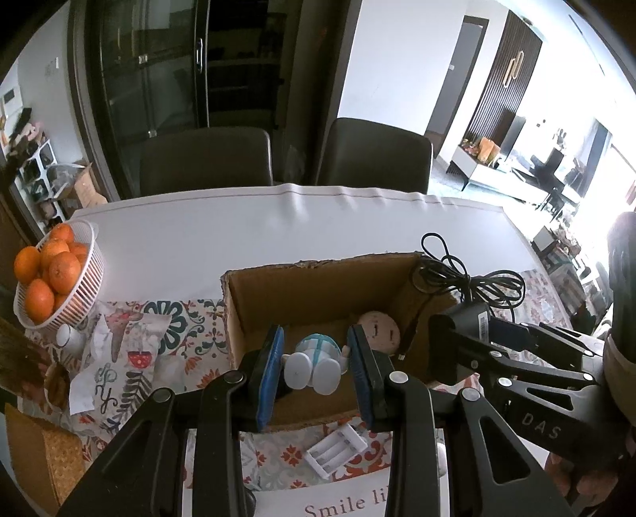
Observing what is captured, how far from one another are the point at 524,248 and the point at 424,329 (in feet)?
2.166

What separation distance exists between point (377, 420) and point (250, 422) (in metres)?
0.040

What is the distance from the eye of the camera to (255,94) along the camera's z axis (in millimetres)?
2333

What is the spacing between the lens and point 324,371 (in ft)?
0.316

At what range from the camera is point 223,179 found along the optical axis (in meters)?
0.545

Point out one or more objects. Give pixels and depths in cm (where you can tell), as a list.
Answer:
- black cable (469, 281)
- white battery holder (336, 448): 25.5 cm
- white basket (86, 286)
- open cardboard box (318, 278): 25.6 cm
- patterned cloth (191, 318): 33.9 cm

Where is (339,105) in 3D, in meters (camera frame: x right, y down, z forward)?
(0.129, -0.886, 1.093)

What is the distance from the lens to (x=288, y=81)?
1.132 metres

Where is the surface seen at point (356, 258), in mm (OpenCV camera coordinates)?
(43, -13, 253)

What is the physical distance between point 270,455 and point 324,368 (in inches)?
10.02

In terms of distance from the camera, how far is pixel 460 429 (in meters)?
0.055

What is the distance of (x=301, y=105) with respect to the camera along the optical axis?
4.144 feet

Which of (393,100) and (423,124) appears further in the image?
(423,124)

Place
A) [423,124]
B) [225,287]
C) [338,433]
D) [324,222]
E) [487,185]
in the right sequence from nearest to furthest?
[225,287], [338,433], [324,222], [423,124], [487,185]

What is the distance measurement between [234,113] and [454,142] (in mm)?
2715

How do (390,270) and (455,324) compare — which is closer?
(455,324)

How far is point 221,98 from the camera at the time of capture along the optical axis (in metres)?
2.261

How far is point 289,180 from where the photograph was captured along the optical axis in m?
1.699
